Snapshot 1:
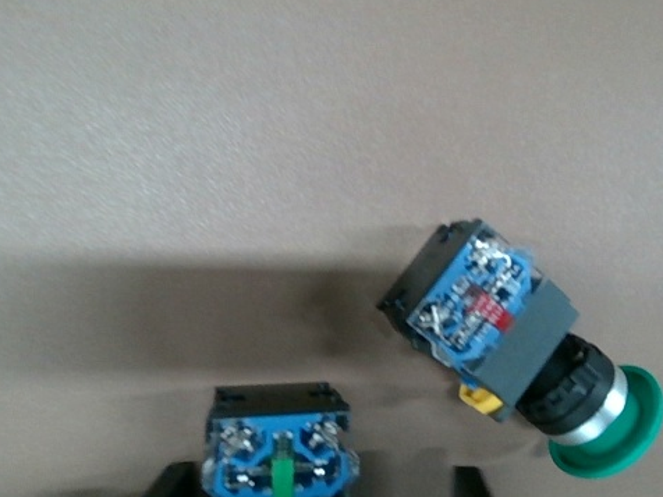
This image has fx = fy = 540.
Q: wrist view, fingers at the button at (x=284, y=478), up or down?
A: up
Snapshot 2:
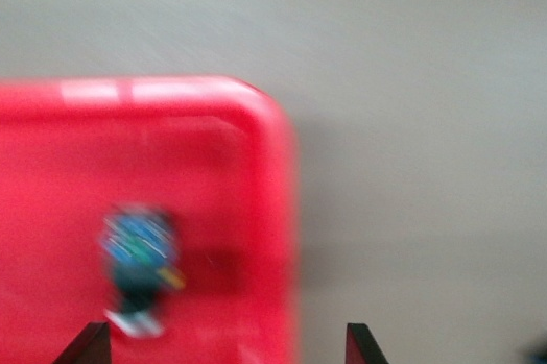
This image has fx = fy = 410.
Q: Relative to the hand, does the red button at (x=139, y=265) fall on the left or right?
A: left
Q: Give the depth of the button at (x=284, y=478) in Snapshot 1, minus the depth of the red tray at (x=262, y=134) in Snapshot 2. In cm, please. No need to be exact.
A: -11 cm
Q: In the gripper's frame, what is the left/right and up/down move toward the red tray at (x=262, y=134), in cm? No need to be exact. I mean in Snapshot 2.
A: 1 cm right, 8 cm up
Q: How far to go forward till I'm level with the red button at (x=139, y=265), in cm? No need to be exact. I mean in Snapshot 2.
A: ~8 cm
